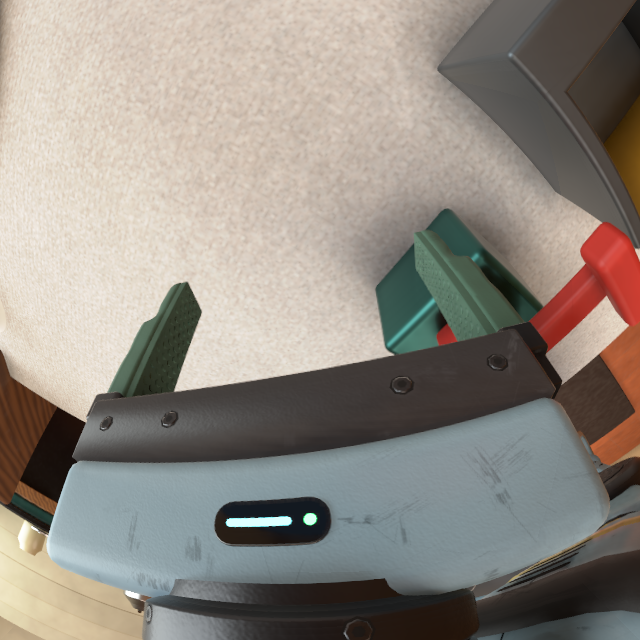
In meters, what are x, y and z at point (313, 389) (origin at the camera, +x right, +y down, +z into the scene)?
(-0.001, 0.014, 0.064)

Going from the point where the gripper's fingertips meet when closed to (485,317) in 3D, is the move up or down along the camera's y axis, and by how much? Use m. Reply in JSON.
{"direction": "down", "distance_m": 0.022}

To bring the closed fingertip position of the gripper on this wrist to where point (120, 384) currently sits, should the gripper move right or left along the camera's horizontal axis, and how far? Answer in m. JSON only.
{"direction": "left", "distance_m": 0.060}

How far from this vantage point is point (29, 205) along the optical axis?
203mm

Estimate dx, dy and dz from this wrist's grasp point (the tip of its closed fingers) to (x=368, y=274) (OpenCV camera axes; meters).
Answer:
(0.047, -0.013, 0.095)

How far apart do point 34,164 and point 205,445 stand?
12.02 inches

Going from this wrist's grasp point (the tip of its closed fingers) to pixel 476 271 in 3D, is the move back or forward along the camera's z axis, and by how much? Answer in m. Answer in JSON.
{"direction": "back", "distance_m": 0.045}

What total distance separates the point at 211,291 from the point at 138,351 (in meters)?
0.159

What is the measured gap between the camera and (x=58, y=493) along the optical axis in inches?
37.97

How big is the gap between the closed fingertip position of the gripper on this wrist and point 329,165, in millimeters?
92

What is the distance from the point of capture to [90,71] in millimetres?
140

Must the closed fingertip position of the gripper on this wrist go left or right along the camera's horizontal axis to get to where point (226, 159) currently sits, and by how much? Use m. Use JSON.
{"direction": "left", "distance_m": 0.054}

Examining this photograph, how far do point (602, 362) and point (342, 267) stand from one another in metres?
1.930

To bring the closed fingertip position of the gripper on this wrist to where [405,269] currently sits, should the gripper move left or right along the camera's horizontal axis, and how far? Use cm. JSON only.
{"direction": "right", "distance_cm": 7.0}

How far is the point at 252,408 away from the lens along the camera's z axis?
6.3 centimetres

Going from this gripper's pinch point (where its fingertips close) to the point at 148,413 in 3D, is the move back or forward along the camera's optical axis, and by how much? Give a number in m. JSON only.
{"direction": "back", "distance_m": 0.084}

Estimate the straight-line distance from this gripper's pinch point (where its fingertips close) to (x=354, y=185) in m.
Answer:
0.091

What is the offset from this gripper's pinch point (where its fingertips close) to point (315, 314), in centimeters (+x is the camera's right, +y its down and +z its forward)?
(0.5, 1.8, 12.2)

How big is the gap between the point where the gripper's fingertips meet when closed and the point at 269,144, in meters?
0.101

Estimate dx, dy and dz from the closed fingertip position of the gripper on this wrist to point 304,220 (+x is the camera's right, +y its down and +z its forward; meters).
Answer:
(-0.002, -0.048, 0.070)
